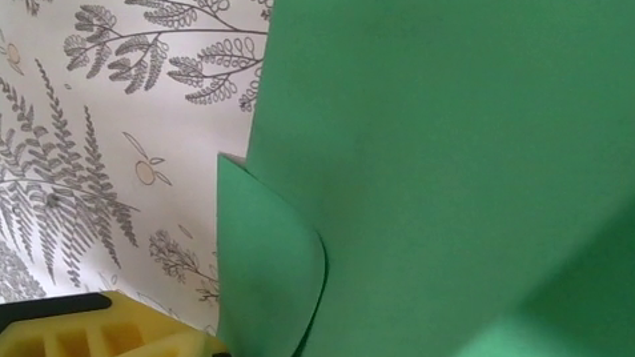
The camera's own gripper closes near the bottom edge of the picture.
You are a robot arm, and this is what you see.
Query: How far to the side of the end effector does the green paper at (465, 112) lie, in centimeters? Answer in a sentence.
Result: The side offset from the fingertips to the green paper at (465, 112) works out to 3.0 cm to the right.
